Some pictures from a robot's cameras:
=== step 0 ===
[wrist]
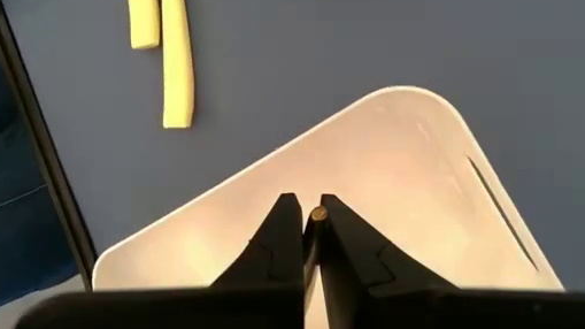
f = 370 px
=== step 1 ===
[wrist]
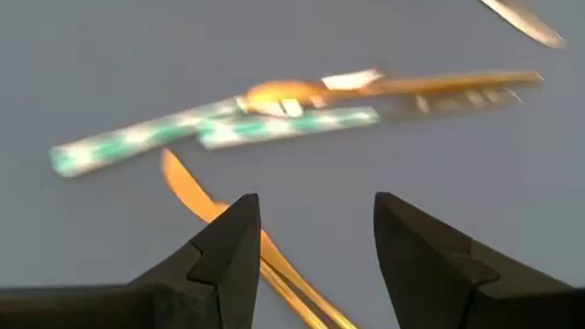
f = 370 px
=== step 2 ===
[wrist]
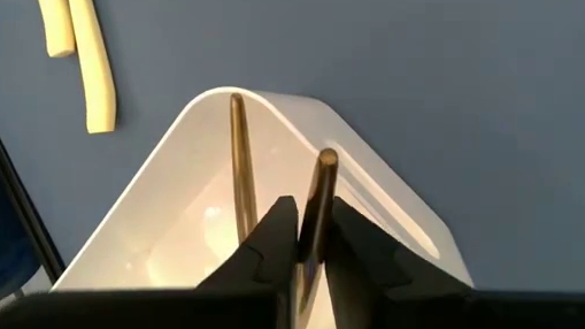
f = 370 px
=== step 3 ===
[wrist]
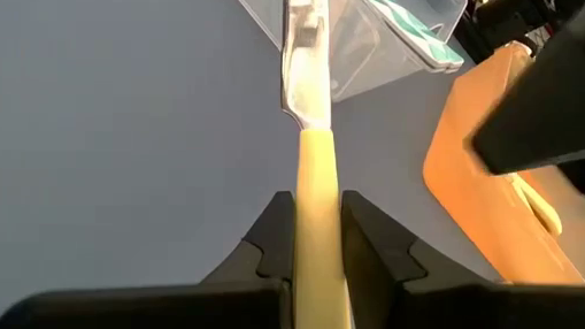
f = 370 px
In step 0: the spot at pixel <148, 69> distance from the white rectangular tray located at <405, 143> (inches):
6.8
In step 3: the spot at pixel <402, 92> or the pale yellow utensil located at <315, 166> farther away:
spot at pixel <402, 92>
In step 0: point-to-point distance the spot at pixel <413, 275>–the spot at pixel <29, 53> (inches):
12.7
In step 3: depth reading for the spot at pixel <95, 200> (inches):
7.0
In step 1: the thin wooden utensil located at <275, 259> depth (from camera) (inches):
9.6
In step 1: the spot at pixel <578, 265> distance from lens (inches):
10.8
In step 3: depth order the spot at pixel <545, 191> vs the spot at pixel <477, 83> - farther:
spot at pixel <545, 191>
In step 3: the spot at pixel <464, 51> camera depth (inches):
18.2
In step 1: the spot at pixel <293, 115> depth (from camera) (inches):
10.2
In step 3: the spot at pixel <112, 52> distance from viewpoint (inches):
7.8
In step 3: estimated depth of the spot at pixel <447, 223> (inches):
14.0
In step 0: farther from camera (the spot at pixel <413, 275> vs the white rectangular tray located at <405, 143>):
white rectangular tray located at <405, 143>
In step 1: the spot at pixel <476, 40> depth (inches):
11.4
